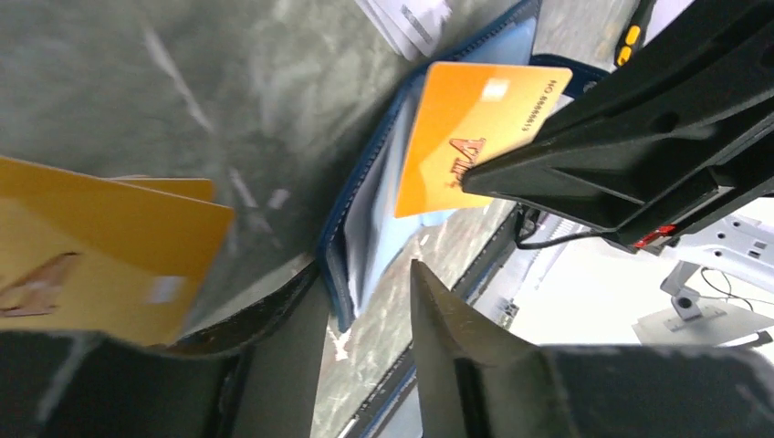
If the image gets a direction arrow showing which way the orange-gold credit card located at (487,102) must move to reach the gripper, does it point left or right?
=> left
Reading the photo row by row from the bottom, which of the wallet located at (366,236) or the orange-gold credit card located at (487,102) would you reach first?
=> the wallet
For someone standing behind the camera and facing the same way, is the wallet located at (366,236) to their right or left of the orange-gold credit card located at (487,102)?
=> left
